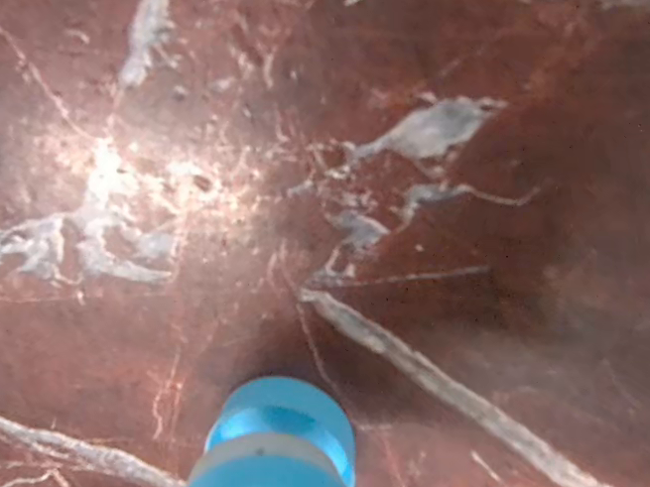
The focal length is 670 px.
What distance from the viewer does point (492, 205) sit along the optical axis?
0.104m

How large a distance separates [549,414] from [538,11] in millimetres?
62

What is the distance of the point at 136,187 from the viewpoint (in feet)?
0.356

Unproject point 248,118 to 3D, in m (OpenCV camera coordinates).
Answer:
(-0.012, -0.018, 0.102)

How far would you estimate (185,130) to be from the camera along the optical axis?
0.340 feet

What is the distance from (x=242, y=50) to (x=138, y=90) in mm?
18

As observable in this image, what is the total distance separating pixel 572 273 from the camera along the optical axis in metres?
0.107

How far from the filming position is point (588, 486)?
4.83 inches

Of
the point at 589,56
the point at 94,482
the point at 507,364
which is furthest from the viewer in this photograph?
the point at 94,482

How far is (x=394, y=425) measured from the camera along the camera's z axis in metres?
0.122

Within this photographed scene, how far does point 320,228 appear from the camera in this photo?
0.355ft

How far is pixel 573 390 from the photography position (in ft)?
0.378

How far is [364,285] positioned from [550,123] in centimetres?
3.6

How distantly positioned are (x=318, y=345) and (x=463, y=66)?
5.0 cm

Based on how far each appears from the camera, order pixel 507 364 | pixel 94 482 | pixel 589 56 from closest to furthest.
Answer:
pixel 589 56 → pixel 507 364 → pixel 94 482

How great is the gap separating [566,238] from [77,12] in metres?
0.081

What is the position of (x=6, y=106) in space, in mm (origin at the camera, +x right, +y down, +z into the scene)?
(-53, -21, 105)

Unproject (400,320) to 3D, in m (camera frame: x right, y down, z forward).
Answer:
(0.012, 0.012, 0.113)

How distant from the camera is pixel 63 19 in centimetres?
9.8

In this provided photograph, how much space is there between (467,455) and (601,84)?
6.3 cm

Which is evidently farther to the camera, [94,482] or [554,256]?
[94,482]

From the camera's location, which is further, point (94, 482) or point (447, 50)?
point (94, 482)
